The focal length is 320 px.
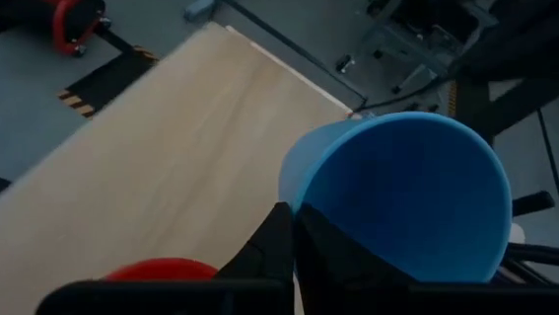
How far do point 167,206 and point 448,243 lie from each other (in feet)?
0.598

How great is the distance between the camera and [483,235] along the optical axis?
0.394 ft

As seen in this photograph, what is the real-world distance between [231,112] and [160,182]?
102mm

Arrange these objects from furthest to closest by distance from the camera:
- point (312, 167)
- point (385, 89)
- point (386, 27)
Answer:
1. point (385, 89)
2. point (386, 27)
3. point (312, 167)

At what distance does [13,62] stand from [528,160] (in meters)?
3.578

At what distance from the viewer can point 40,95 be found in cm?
125.3

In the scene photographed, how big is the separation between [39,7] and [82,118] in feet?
1.542

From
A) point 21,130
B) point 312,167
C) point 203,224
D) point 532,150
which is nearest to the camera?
point 312,167

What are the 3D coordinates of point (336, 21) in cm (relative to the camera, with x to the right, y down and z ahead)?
(45.6, -109.4, 261.4)

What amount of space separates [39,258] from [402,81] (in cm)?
263.3

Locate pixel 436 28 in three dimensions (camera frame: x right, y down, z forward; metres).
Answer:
(1.044, -0.861, 2.181)

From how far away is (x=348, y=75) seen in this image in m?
2.271

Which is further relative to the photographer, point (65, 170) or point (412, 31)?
point (412, 31)

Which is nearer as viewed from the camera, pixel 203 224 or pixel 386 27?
pixel 203 224

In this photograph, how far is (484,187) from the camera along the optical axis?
12.0cm

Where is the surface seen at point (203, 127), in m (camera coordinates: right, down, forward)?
(-0.068, -0.026, 0.282)

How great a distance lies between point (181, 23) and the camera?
184.9cm

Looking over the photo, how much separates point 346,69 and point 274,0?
73.8 centimetres

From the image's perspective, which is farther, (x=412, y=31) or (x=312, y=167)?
(x=412, y=31)

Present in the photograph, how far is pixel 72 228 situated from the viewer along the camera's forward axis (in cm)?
19.7

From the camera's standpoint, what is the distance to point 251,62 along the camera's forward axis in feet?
1.178

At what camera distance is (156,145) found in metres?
0.253

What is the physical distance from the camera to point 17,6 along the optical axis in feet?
4.107
